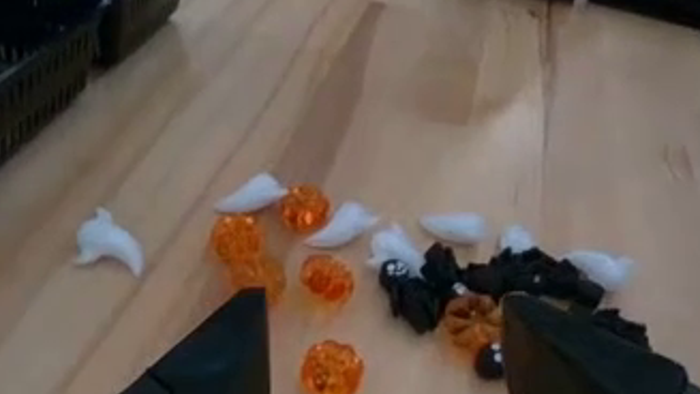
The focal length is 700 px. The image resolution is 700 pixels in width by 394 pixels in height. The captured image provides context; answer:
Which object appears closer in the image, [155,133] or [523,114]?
[155,133]

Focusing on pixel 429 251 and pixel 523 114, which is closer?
pixel 429 251

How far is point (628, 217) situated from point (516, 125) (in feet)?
0.29

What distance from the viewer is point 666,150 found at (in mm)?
421

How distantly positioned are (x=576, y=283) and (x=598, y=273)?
1.7 cm

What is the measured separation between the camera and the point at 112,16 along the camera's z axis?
1.194ft

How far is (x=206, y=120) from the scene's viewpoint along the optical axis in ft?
1.21

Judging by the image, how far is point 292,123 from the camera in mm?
380

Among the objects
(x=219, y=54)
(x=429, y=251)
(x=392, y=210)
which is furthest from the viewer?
(x=219, y=54)

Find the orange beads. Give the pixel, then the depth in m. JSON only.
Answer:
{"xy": [332, 373], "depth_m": 0.247}

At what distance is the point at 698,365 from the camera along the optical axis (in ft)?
0.94

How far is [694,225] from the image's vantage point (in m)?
0.36

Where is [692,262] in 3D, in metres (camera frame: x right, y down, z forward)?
(0.169, 0.032, 0.339)

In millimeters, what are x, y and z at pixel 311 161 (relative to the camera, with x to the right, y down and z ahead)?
(-20, -18, 356)

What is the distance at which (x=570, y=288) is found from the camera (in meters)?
0.30

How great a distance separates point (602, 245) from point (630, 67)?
223 mm

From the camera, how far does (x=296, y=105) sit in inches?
15.55

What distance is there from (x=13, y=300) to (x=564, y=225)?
0.25m
